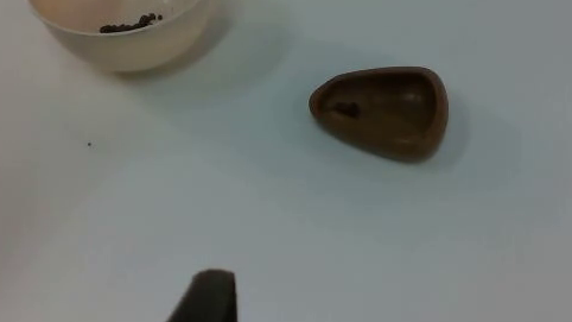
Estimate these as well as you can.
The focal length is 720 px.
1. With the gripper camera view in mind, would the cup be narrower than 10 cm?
yes
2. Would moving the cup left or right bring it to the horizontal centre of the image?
left
